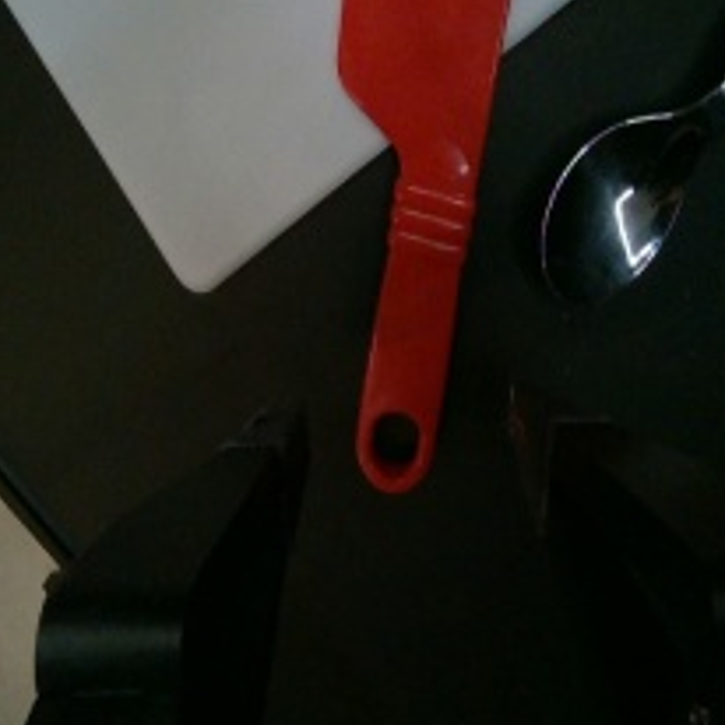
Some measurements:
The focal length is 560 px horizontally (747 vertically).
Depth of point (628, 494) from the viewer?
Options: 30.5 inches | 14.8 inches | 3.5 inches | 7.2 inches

3.5 inches

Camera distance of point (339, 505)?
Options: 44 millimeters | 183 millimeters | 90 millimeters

183 millimeters

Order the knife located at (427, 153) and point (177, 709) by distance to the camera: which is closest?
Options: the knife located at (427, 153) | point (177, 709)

point (177, 709)

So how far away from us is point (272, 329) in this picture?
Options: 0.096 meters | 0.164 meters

0.164 meters

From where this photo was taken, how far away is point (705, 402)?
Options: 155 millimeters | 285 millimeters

155 millimeters

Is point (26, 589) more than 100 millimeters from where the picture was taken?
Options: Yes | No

Yes

